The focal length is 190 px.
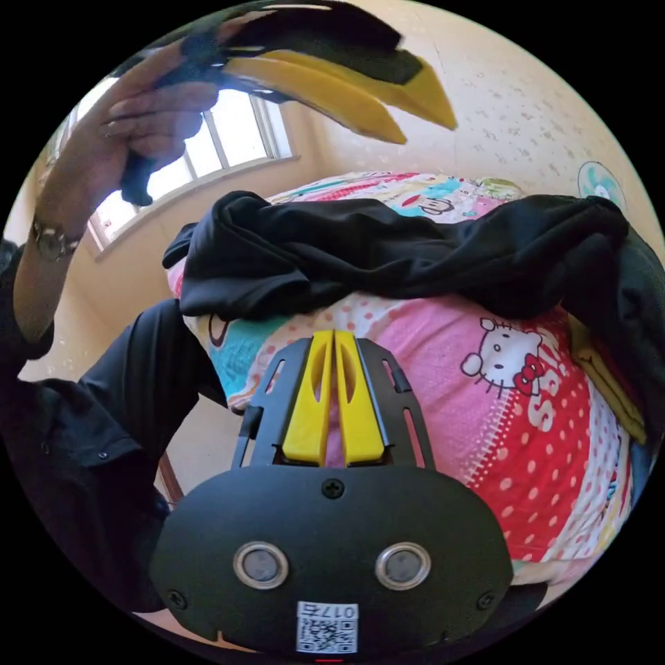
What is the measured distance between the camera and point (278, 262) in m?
0.172

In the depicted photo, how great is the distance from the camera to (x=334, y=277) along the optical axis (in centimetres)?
18.5

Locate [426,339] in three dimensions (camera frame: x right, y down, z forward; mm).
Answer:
(72, -2, 139)

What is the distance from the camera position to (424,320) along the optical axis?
14.9 cm

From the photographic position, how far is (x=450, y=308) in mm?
153

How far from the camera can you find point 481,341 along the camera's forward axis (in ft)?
0.420

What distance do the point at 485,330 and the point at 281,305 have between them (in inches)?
7.13

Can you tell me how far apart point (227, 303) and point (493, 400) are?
0.227m

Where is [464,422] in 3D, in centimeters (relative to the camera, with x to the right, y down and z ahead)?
(8.1, 5.0, 9.7)

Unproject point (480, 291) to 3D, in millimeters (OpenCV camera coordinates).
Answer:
(139, -47, 149)

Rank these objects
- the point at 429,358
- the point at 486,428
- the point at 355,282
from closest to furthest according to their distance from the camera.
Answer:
the point at 486,428 → the point at 429,358 → the point at 355,282

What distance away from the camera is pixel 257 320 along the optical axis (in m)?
0.176

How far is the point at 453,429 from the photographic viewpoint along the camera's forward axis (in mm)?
97

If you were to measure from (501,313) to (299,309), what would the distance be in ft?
0.629

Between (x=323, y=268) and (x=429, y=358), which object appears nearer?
(x=429, y=358)

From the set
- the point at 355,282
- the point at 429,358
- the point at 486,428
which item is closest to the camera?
the point at 486,428

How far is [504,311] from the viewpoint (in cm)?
13.7

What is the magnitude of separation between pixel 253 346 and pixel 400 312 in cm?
12.9

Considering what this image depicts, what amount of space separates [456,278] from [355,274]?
94 mm

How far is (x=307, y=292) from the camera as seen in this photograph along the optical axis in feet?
0.570

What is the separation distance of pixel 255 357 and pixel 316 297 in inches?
3.01

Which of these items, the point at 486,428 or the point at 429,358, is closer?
the point at 486,428

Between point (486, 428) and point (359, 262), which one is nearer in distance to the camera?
point (486, 428)
